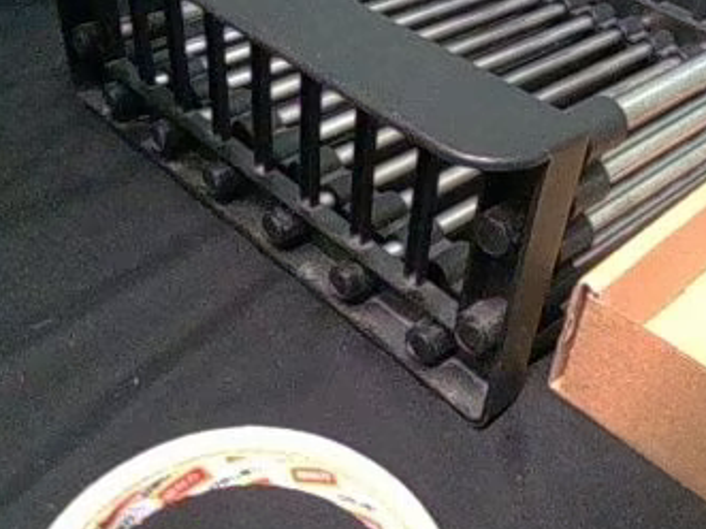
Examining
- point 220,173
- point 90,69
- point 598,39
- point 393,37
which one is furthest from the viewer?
point 598,39

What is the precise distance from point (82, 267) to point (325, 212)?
77 mm

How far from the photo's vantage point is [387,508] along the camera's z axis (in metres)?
0.19

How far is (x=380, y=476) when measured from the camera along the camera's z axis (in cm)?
19.3

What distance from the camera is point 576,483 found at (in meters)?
0.21

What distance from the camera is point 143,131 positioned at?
0.32 metres

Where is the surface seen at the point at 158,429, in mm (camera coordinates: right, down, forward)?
(-49, 42, 215)

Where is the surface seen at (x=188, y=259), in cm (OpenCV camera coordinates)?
(-5.1, -0.1, 26.9)

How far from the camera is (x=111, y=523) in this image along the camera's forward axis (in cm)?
18.9

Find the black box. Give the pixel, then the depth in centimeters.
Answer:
[299, 24], 19.7 centimeters

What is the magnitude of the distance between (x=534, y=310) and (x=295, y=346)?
2.92 inches

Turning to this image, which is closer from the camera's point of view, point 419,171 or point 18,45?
point 419,171

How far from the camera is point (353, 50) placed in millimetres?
188

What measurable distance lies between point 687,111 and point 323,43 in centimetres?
10.2

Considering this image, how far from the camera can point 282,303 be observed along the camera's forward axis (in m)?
0.25

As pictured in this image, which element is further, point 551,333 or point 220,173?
point 220,173

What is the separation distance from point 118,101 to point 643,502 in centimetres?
22.9

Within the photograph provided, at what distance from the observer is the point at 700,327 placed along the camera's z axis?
0.25 meters
